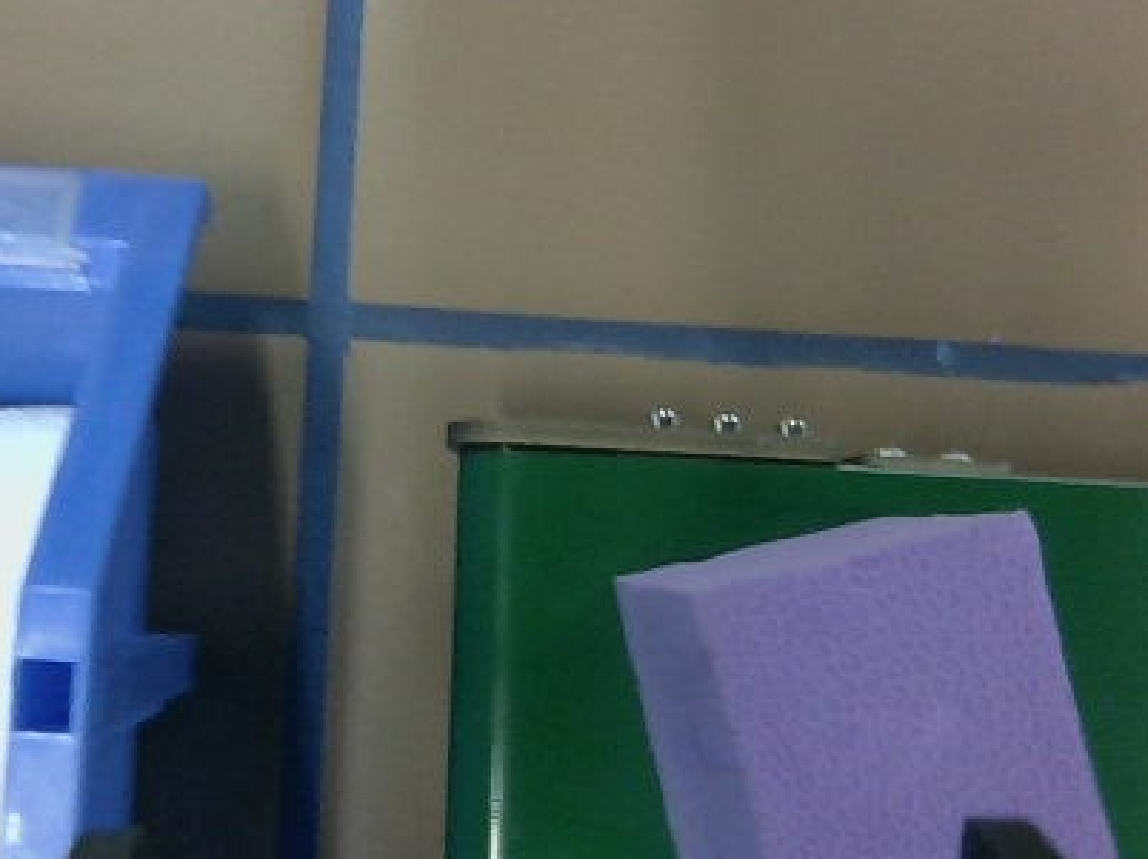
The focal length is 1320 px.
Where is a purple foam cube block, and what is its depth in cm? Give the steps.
Location: (855, 686)
Endpoints: (661, 780), (1068, 677)
Apparent size = sqrt((1068 - 661)^2 + (780 - 677)^2) = 420 px
Real size ≈ 7.6 cm
Depth = focal length * real size / apparent size = 1320 * 7.6 / 420 = 23.9 cm
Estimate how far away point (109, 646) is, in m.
0.21
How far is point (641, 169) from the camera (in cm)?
35.3
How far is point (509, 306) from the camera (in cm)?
34.5
